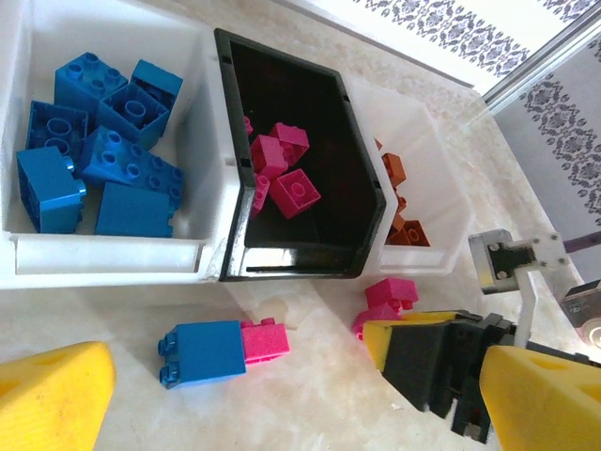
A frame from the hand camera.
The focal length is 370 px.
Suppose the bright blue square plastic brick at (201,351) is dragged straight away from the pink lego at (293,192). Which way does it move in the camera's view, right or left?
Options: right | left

left

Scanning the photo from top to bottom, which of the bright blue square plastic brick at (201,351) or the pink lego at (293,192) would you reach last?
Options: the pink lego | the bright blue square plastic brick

the bright blue square plastic brick

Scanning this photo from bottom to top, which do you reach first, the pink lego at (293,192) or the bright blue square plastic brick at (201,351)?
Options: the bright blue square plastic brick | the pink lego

the bright blue square plastic brick

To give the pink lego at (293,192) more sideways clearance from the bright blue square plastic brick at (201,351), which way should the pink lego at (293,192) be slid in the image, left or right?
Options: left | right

right

